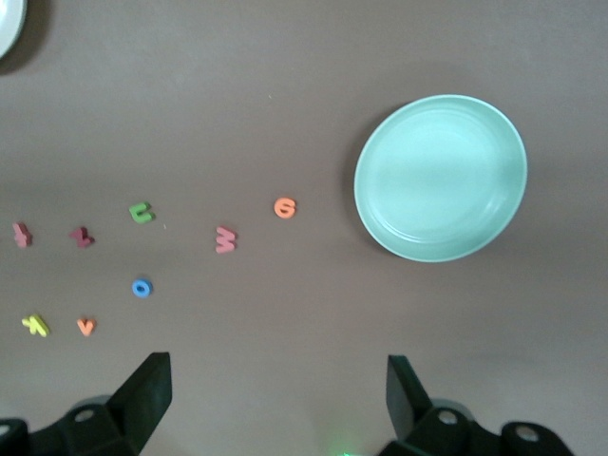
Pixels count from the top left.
- Distance from camera: which is greater, the spot at pixel column 17, row 386 or the spot at pixel column 260, row 252?
- the spot at pixel column 17, row 386
